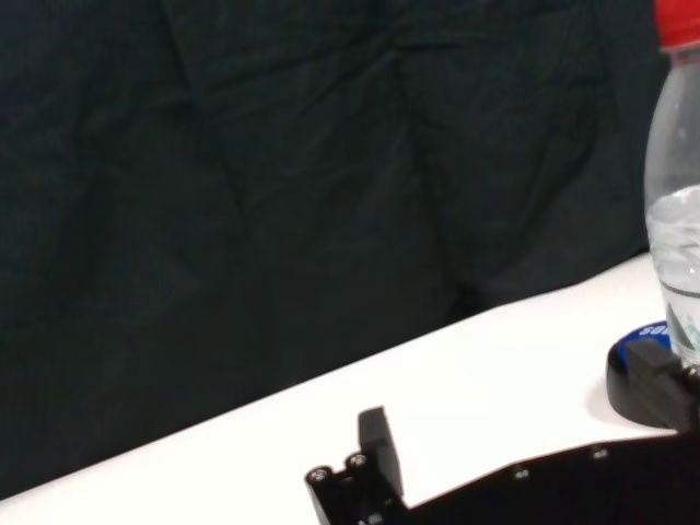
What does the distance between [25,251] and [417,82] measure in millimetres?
339

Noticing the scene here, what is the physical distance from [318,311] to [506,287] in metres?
0.183

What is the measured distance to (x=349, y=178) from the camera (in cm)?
56.0

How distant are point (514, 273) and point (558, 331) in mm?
100

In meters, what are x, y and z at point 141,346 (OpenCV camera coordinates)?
(-0.177, 0.058, 0.541)

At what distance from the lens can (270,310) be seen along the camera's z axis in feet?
1.856

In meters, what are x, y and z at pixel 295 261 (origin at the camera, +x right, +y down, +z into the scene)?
(-0.053, -0.011, 0.560)

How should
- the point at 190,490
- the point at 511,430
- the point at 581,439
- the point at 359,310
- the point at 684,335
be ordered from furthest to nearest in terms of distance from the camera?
the point at 359,310 → the point at 190,490 → the point at 511,430 → the point at 581,439 → the point at 684,335

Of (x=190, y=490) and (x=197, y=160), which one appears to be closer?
(x=190, y=490)

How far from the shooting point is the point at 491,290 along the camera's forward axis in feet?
2.064

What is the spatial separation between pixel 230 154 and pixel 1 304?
0.668ft

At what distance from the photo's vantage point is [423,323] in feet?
2.040

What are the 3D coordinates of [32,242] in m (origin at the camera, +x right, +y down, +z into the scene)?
(-0.240, -0.024, 0.490)

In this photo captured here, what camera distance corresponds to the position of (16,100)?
463 millimetres

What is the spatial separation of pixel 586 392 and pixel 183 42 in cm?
37.5

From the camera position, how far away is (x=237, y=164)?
52.0cm

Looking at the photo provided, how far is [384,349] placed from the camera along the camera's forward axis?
61.3 cm

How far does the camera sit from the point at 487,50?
1.833 ft

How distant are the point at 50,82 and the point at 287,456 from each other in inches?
12.32

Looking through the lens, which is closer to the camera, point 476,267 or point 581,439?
point 581,439

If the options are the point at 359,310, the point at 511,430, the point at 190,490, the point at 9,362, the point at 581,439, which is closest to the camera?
the point at 581,439

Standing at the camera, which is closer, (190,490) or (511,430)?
(511,430)

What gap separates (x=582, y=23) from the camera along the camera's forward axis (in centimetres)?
57.0
